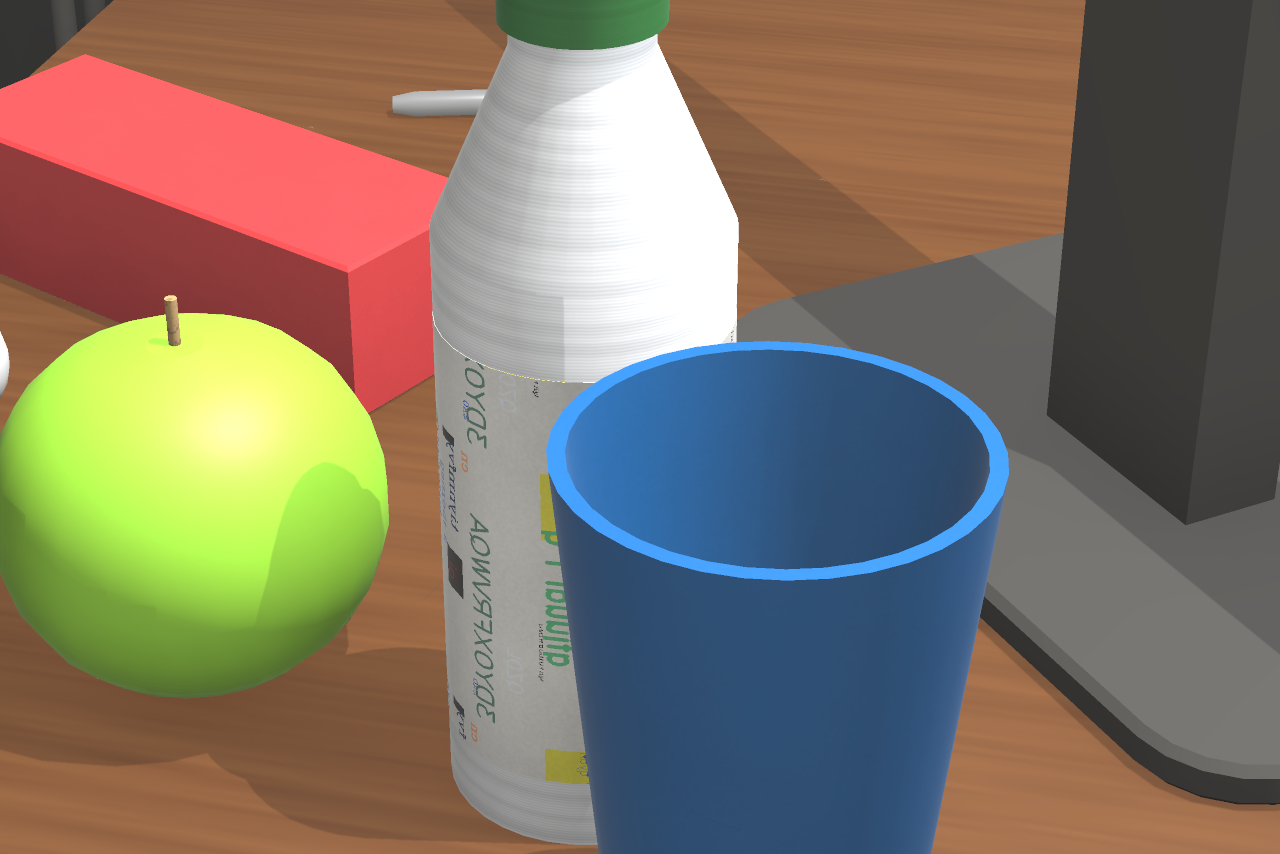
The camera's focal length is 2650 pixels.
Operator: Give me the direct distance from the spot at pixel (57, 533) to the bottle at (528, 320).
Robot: 0.117 m
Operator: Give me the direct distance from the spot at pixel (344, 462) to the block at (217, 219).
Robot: 0.145 m
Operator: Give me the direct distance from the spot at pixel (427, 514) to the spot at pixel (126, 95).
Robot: 0.176 m
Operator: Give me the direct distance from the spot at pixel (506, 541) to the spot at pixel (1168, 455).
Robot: 0.183 m
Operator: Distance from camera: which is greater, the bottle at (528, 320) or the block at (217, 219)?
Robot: The block
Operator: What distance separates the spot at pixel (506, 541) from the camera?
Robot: 0.483 m
